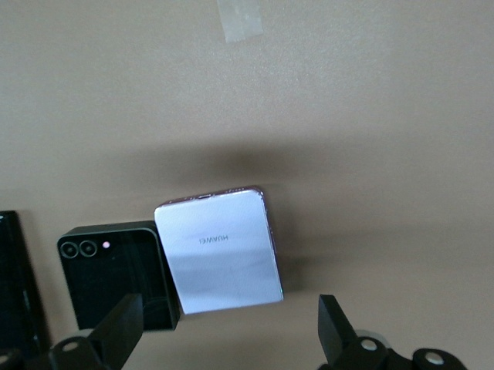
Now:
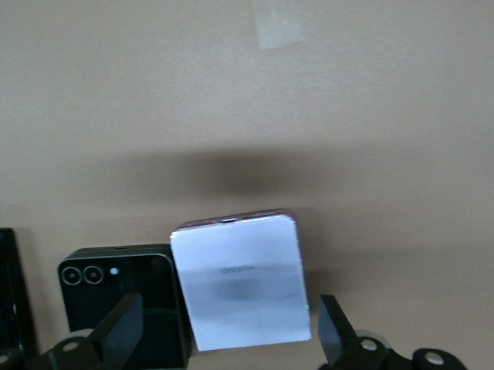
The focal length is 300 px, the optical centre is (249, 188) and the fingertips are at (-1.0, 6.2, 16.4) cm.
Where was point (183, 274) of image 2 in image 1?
[166, 245]
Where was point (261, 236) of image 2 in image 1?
[233, 209]
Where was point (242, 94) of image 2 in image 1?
[212, 83]
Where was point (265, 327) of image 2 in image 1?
[242, 291]
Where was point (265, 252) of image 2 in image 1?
[238, 224]
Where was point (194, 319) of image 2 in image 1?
[179, 285]
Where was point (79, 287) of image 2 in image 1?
[76, 259]
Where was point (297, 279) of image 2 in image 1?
[267, 246]
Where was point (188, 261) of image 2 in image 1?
[170, 233]
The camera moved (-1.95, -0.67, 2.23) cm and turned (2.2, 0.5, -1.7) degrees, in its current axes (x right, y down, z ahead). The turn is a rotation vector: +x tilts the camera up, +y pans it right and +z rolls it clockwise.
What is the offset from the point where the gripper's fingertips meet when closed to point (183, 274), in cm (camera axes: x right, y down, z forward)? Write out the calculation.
Match in image 1: (166, 245)
Lens distortion: small
With the camera's turn undone = (166, 245) rotated by (-2.2, -0.5, 1.7) degrees = (161, 255)
Shift in x = 161 − 183 = -22 px
Pixels from centre = 161 − 249 = -88 px
Depth = (focal length × move right − pixels from centre × move ahead) ÷ shift = (300 × (-1.95) − (-88) × 2.23) ÷ (-22) = (-585 − (-196.24)) ÷ (-22) = -388.76 ÷ (-22) = 17.7 cm
Right of the camera = (x − centre x) × depth ÷ focal length = (183 − 249) × 17.7 ÷ 300 = -3.9 cm
Down from the camera = (y − centre y) × depth ÷ focal length = (274 − 188) × 17.7 ÷ 300 = 5.1 cm
Offset = (right, down, depth) − fingertips = (-3.9, 5.1, 17.7) − (-1.0, 6.2, 16.4) = (-2.9, -1.1, 1.3) cm
Between the fingers? maybe
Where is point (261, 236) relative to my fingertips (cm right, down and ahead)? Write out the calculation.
Match in image 1: (233, 209)
Lens distortion: small
With the camera's turn undone = (233, 209) rotated by (-2.2, -0.5, 1.7) degrees = (230, 220)
Shift in x = 230 − 261 = -31 px
Pixels from centre = 230 − 249 = -19 px
Depth = (focal length × move right − pixels from centre × move ahead) ÷ shift = (300 × (-1.95) − (-19) × 2.23) ÷ (-31) = (-585 − (-42.37)) ÷ (-31) = -542.63 ÷ (-31) = 17.5 cm
Right of the camera = (x − centre x) × depth ÷ focal length = (261 − 249) × 17.5 ÷ 300 = 0.7 cm
Down from the camera = (y − centre y) × depth ÷ focal length = (236 − 188) × 17.5 ÷ 300 = 2.8 cm
Offset = (right, down, depth) − fingertips = (0.7, 2.8, 17.5) − (-1.0, 6.2, 16.4) = (1.7, -3.4, 1.1) cm
Between the fingers? no
